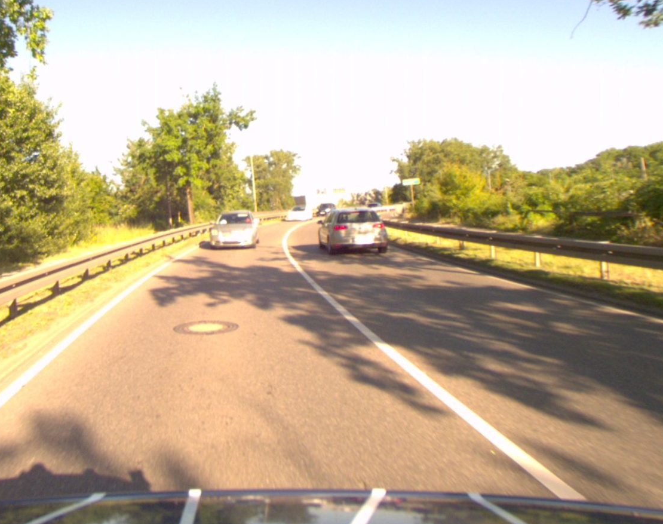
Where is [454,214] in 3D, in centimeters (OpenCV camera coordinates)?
(581, -253, 3028)

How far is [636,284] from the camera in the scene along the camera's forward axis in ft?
36.1

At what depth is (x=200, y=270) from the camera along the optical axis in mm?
14322

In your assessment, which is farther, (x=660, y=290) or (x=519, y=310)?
(x=660, y=290)

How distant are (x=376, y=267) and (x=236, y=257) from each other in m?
5.28

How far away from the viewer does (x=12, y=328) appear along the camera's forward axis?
23.0 ft

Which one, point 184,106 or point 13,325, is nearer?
point 13,325

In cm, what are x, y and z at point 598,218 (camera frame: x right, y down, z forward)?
(706, -131, 1753)

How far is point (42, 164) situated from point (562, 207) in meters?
18.6

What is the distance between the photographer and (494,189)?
39172 millimetres

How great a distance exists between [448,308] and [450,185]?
21.0 metres

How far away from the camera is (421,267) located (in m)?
15.1

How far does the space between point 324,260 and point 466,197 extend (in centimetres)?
1429

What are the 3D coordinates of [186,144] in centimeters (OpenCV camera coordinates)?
(-773, -615, 2733)

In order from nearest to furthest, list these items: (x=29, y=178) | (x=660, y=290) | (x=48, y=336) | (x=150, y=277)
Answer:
(x=48, y=336)
(x=660, y=290)
(x=150, y=277)
(x=29, y=178)

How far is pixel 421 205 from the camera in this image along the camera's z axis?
114 feet

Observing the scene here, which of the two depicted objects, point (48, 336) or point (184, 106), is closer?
point (48, 336)

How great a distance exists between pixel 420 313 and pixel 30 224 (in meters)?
15.9

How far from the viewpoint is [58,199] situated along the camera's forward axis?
19967 mm

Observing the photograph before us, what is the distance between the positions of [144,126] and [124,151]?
24.4 m

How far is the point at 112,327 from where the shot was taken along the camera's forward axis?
7.48 meters

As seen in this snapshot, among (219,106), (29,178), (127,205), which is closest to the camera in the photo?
(29,178)

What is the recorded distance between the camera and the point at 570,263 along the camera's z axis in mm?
10657
